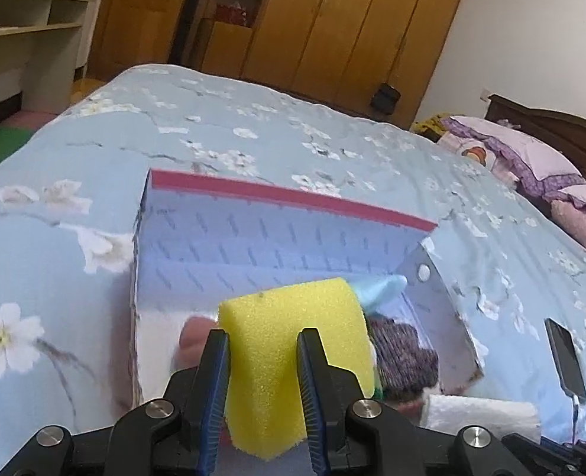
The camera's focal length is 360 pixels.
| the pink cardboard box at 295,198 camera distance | 0.291 meters |
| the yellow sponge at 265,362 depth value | 0.118 meters |
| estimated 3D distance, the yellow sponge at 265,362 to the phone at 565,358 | 0.591 meters |
